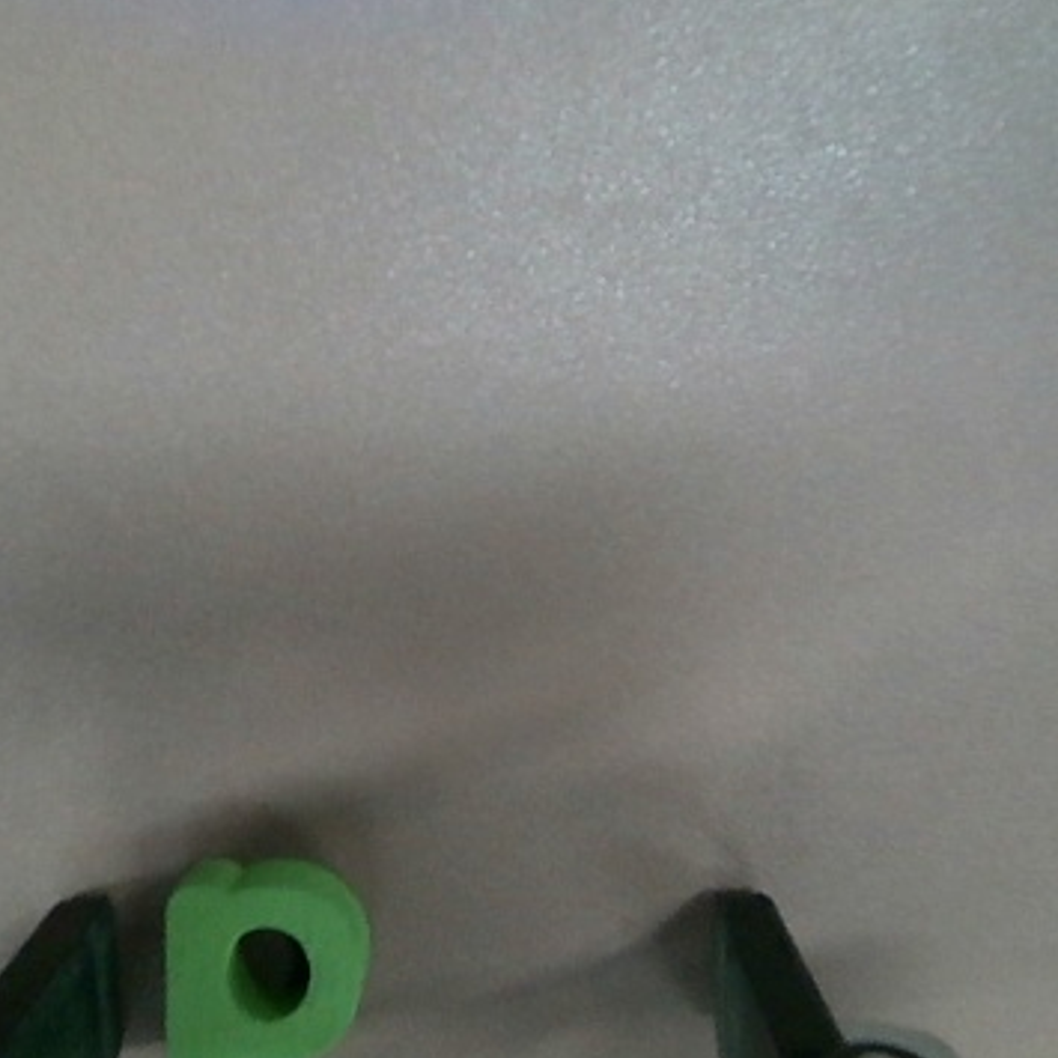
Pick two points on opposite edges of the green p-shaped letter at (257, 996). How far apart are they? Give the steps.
Actual size ≈ 2.3 cm
Opposite edges: (168, 996), (359, 996)
Size in pixels = 359 − 168 = 191 px
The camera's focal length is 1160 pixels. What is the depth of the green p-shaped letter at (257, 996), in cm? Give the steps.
Distance from the camera = focal length × actual size ÷ size in pixels = 1160 × 2.3 ÷ 191 = 14.0 cm
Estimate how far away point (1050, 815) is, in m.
0.147
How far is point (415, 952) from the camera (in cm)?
14.7
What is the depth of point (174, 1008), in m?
0.140
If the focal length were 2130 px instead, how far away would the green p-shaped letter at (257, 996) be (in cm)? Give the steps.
Distance from the camera = focal length × actual size ÷ size in pixels = 2130 × 2.3 ÷ 191 = 25.6 cm
